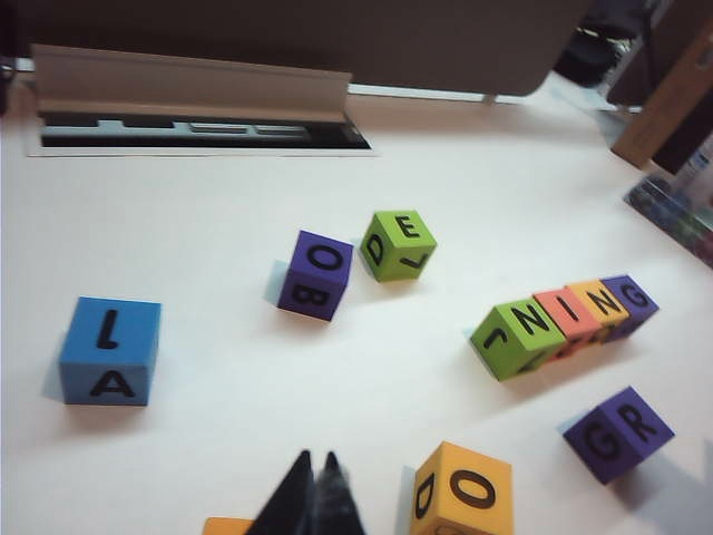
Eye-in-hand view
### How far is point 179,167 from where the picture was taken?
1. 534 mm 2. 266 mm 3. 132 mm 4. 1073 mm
1.

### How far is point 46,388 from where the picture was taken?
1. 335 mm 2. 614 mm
1.

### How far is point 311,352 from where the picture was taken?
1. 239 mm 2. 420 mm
2.

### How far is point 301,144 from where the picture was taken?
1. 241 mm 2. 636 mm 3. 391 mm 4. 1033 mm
2.

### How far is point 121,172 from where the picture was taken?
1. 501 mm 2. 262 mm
1.

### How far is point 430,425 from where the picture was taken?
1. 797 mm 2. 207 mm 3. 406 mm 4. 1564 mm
3.

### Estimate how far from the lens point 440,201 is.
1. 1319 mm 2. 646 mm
2.

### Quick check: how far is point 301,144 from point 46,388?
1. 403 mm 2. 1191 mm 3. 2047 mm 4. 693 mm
1.

